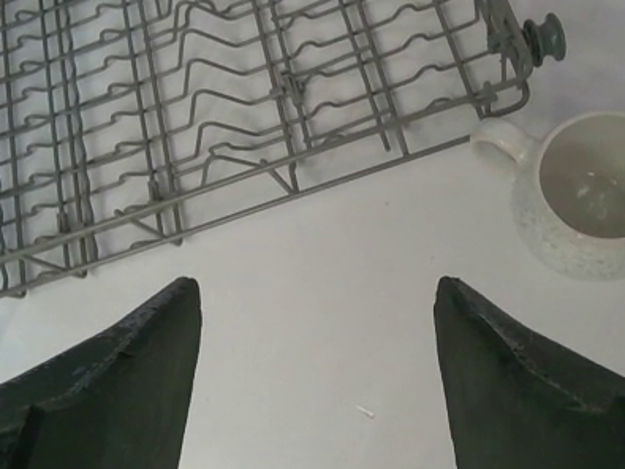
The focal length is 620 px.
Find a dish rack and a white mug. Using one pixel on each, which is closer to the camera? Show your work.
Dish rack: pixel (284, 26), depth ≈ 51.6 cm
White mug: pixel (597, 197), depth ≈ 41.3 cm
Comparison: 41.3 < 51.6
Closer to the camera: white mug
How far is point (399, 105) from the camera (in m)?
0.471
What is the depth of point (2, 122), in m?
0.559
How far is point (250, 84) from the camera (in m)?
0.509
